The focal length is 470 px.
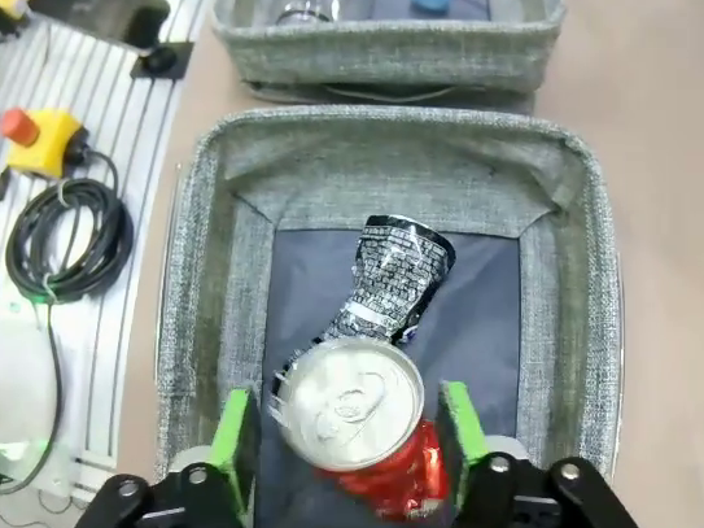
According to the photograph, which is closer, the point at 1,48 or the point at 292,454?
the point at 292,454

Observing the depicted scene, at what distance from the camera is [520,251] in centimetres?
28.7

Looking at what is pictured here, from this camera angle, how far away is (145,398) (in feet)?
0.941

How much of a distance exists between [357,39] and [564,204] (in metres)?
0.155

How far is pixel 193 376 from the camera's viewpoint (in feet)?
0.759

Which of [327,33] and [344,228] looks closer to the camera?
[327,33]

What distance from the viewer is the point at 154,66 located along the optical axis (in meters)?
0.487

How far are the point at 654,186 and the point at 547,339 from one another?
0.505 feet

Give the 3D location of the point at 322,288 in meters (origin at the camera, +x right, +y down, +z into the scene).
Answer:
(-0.019, 0.015, 0.294)

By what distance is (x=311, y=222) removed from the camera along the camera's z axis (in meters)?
0.300

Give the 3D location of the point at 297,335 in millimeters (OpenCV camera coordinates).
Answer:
(-34, 44, 288)

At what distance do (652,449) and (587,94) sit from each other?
0.876 ft

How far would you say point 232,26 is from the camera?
26.3 centimetres

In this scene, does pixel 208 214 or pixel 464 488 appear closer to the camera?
pixel 464 488

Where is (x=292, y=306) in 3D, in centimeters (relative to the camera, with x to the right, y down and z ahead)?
(-3.7, 2.7, 29.2)

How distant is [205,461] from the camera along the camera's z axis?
101 millimetres

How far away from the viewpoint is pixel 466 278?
28.9cm

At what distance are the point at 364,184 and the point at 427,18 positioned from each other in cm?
16.2

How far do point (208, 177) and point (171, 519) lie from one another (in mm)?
195

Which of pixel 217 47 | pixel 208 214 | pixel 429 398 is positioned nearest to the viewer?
pixel 208 214

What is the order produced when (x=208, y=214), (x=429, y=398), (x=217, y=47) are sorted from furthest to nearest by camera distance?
(x=217, y=47)
(x=429, y=398)
(x=208, y=214)

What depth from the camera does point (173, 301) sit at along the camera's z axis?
22.3 cm

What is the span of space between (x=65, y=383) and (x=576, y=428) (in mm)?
459
